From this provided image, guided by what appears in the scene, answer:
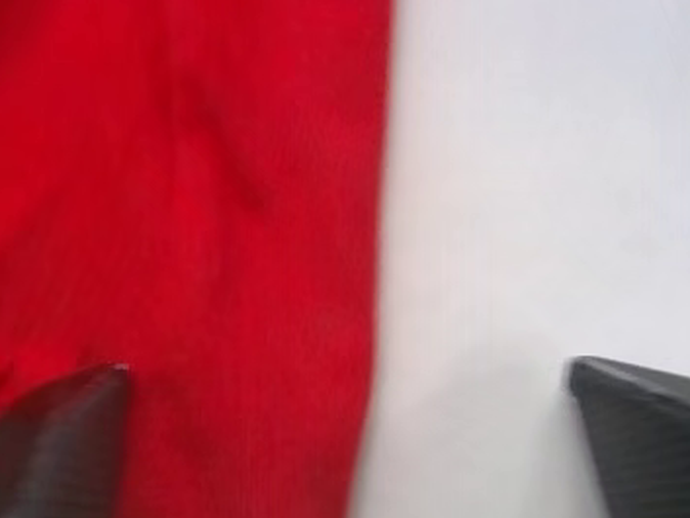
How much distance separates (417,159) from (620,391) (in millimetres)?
44

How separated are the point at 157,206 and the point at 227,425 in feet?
0.107

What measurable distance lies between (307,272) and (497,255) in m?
0.028

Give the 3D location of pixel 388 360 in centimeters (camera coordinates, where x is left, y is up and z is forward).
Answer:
(-0.6, -1.4, 10.7)

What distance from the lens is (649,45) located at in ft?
0.385

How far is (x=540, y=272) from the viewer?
0.111 meters

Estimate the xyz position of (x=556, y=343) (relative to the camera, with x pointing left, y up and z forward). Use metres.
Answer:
(-0.029, -0.012, 0.109)

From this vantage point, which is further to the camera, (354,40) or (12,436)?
(354,40)

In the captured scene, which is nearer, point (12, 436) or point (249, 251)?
point (12, 436)

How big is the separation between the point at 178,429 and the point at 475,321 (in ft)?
0.143

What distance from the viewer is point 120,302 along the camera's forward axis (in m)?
0.102

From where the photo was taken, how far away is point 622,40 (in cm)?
11.8

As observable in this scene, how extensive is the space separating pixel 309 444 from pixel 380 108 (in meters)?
0.049

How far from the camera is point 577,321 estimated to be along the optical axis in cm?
10.9

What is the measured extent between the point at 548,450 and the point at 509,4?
66 mm

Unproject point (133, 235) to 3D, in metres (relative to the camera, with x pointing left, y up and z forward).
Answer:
(0.029, 0.003, 0.106)

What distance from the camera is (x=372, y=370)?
10.4cm

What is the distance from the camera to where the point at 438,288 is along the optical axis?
0.365 feet

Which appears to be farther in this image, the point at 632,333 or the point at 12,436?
the point at 632,333

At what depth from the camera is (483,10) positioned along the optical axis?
0.121 meters

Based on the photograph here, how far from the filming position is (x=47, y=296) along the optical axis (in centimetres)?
10.2
